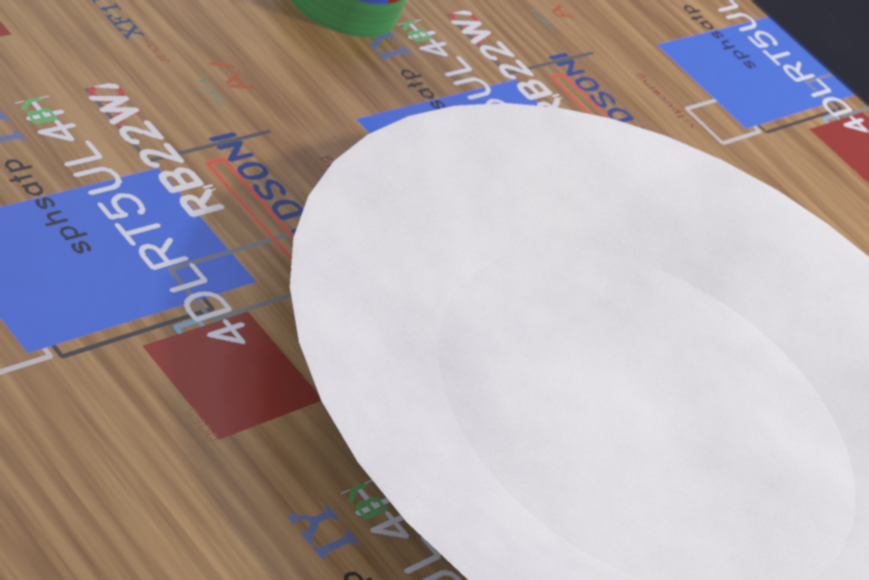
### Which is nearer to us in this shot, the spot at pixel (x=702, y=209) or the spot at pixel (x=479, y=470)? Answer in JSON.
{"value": "spot at pixel (x=479, y=470)"}

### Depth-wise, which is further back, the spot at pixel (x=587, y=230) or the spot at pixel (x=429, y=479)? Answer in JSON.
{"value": "spot at pixel (x=587, y=230)"}

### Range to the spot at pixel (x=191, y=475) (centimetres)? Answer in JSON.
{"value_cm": 50.1}

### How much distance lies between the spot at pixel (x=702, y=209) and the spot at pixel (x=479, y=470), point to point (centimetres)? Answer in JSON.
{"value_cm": 16.4}

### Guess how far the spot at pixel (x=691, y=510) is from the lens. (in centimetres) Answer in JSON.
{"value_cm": 55.9}

